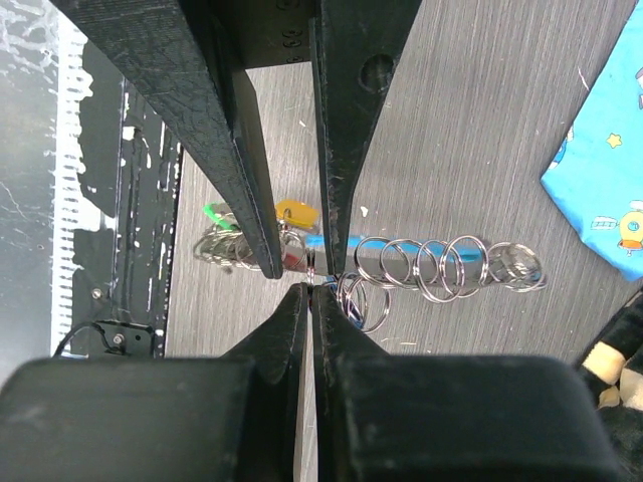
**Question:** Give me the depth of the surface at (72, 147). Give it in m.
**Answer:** 0.401m.

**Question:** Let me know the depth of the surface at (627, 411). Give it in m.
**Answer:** 0.352m.

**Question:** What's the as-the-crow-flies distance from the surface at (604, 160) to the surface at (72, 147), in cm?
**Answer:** 52.1cm.

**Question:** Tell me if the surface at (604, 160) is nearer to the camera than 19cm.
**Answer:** No.

